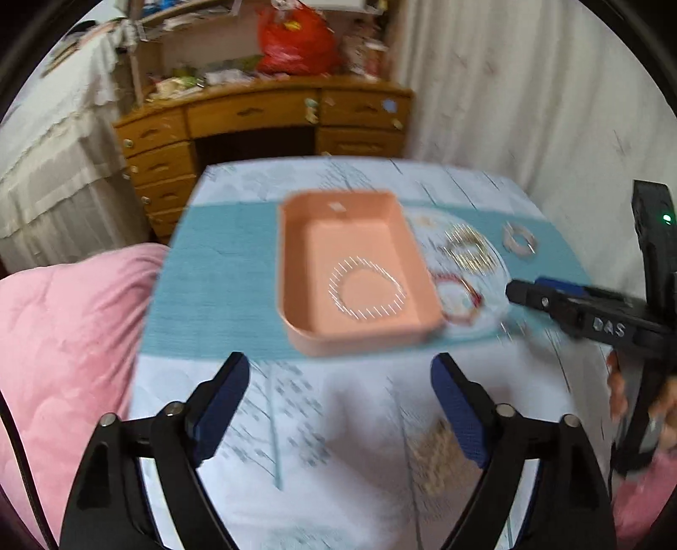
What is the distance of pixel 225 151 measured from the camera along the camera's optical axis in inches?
35.96

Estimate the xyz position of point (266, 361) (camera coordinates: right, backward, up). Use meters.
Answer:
(-0.059, -0.208, -0.063)

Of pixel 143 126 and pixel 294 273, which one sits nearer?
pixel 294 273

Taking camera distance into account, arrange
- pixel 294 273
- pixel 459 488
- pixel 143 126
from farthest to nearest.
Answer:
pixel 143 126 > pixel 294 273 > pixel 459 488

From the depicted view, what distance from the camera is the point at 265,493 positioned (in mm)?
143

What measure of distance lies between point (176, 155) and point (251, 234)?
85.1cm

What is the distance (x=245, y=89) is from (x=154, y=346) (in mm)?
871

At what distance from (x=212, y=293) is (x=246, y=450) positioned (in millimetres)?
156

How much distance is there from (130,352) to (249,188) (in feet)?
1.151

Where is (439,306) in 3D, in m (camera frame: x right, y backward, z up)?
(0.082, -0.197, -0.016)

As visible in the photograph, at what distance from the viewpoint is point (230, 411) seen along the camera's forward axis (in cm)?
8.7

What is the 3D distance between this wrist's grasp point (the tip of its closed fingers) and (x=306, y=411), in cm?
8.7

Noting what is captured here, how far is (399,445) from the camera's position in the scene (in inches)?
6.77

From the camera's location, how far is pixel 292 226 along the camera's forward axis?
0.289 m

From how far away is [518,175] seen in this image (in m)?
0.485

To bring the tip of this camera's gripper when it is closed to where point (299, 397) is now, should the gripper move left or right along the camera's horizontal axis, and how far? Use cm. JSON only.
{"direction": "left", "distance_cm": 3.0}

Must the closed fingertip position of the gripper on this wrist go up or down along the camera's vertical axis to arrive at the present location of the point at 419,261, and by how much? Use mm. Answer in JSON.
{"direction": "up", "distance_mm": 58}

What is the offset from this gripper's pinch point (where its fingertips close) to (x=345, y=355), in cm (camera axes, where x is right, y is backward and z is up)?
(0.7, -8.3, -2.3)

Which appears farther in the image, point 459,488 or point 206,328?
point 206,328

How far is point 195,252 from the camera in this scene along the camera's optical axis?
277 millimetres

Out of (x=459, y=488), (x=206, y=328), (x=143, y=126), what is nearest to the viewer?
(x=459, y=488)

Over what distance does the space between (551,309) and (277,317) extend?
224mm

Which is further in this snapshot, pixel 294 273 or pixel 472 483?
pixel 294 273

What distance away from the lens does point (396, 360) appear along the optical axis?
0.710 feet

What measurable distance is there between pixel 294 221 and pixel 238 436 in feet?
0.752

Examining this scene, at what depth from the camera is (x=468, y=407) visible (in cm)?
7.5

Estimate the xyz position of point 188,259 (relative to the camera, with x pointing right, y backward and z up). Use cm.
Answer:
(-17.6, -27.1, 3.3)
